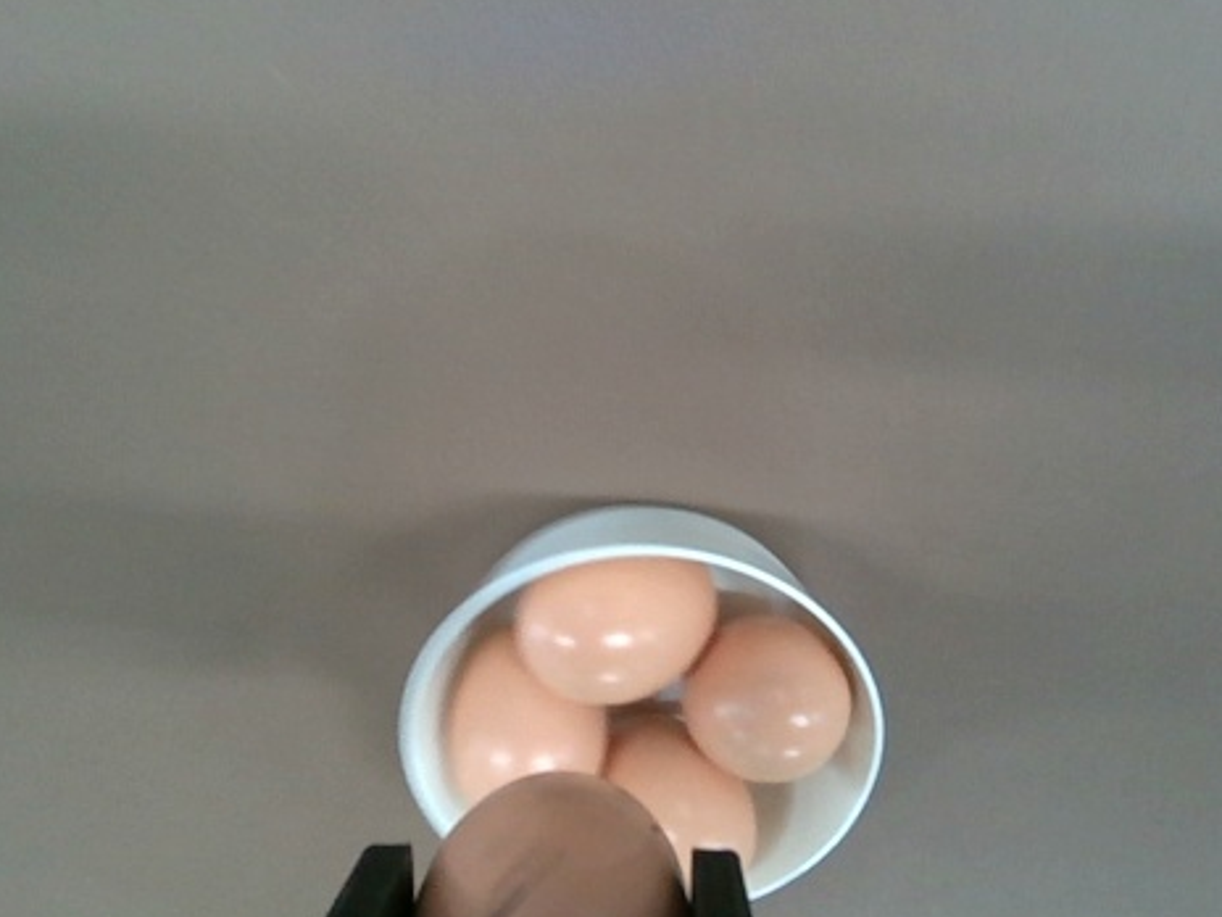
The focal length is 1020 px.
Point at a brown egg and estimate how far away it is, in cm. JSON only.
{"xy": [607, 628], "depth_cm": 23.4}
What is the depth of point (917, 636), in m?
0.285
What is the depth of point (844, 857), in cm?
32.4
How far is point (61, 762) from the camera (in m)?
0.314
